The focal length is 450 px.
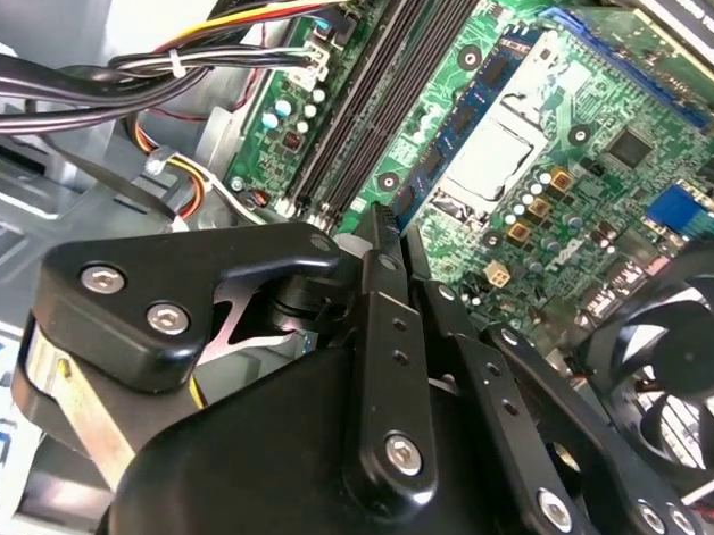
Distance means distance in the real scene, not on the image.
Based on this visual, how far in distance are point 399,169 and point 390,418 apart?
197 millimetres

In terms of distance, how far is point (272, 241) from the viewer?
0.108 m

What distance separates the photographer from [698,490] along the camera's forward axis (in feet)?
0.564

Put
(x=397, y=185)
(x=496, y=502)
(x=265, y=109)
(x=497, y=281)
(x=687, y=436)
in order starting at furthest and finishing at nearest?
(x=497, y=281) > (x=397, y=185) > (x=265, y=109) > (x=687, y=436) > (x=496, y=502)

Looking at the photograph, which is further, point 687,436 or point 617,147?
point 617,147

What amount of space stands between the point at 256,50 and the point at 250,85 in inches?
2.41

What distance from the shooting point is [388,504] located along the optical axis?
0.061m

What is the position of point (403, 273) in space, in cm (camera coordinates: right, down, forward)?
(1.3, 0.2, 12.8)

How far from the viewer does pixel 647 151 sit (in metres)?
0.245

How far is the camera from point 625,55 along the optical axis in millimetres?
198

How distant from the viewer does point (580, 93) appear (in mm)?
230

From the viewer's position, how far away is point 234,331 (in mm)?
107

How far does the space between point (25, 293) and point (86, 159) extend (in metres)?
0.076

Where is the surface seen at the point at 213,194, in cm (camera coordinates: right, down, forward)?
(-8.5, -4.3, 26.5)

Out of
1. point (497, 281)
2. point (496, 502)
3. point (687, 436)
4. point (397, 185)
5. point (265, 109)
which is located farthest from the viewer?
point (497, 281)

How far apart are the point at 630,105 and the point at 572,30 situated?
0.184 feet

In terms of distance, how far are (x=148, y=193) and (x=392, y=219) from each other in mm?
108

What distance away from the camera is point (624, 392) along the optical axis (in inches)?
8.84

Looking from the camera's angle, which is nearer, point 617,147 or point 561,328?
point 617,147

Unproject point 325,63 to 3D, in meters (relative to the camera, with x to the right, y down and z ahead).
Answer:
(-0.014, -0.092, 0.202)

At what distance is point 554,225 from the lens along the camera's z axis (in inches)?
10.65

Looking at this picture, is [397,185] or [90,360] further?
[397,185]

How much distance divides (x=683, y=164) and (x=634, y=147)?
3.4 centimetres
